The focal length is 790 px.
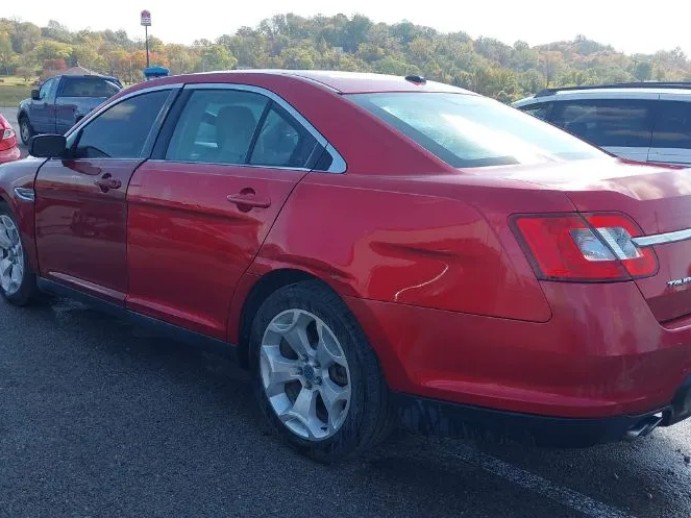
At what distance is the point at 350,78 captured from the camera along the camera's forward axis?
12.6ft

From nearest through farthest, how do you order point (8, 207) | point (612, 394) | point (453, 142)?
point (612, 394) < point (453, 142) < point (8, 207)

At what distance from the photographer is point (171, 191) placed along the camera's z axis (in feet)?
12.6

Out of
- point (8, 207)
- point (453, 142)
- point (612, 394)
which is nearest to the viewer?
point (612, 394)

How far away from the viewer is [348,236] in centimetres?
299

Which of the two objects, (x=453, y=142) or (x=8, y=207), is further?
(x=8, y=207)

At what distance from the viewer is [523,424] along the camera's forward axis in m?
2.65

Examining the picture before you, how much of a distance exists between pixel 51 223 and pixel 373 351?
8.93 ft

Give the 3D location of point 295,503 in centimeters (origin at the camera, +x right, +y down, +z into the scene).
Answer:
(-19, 92, 294)

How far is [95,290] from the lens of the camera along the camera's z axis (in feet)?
14.8

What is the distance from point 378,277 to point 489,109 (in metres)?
1.45

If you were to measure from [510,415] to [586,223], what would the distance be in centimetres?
69

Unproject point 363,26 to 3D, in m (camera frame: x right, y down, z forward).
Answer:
(0.71, -9.34, 31.75)

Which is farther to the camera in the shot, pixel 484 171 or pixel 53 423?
pixel 53 423

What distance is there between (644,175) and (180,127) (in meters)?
2.31

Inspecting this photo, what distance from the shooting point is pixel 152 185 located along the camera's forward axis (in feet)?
13.0

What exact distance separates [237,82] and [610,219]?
205 cm

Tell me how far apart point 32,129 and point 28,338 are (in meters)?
15.6

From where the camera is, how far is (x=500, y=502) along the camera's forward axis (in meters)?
2.97

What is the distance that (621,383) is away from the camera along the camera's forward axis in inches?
100

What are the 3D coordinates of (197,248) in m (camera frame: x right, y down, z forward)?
(-0.69, -0.05, 3.69)

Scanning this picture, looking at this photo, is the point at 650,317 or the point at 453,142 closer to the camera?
the point at 650,317

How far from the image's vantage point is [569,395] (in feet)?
8.40
